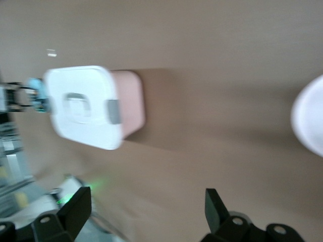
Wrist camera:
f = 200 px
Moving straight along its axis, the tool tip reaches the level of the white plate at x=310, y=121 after 23.2 centimetres.
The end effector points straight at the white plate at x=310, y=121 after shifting 31.3 centimetres to the right and 3.3 centimetres up.
